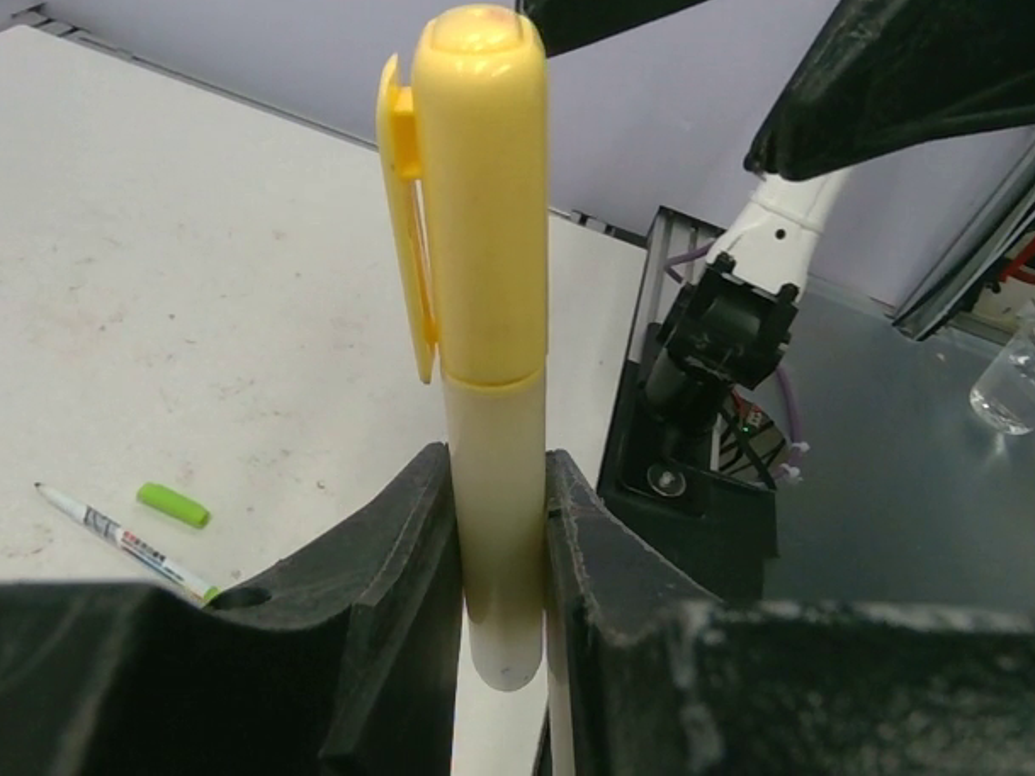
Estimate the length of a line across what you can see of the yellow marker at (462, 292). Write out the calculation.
Physical span ≈ 6.3 cm
Edge pixels: (462, 7), (462, 576)
Apparent span = 576 - 7 = 569 px
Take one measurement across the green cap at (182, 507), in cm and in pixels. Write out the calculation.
Physical span ≈ 4.5 cm
Edge pixels: (139, 488), (207, 519)
Apparent span = √((207 - 139)² + (519 - 488)²) = 75 px
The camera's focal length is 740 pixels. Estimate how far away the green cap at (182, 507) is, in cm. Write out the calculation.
Distance from the camera = focal length · physical span / apparent span = 740 · 4.5 / 75 = 44.4 cm
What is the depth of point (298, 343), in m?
0.556
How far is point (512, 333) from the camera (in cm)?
8.8
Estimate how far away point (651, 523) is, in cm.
52.2
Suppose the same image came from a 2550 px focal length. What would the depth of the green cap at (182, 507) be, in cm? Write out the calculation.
Distance from the camera = focal length · physical span / apparent span = 2550 · 4.5 / 75 = 153.0 cm
